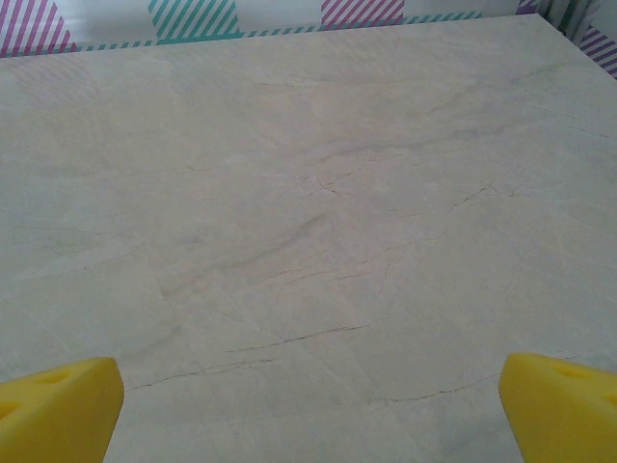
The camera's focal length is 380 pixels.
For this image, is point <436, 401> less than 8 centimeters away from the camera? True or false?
False.
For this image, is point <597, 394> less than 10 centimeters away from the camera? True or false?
True.
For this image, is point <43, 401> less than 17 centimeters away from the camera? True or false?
True.
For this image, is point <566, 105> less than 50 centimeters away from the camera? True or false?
True.
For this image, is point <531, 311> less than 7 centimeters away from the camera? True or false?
False.
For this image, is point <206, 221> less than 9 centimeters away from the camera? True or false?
False.
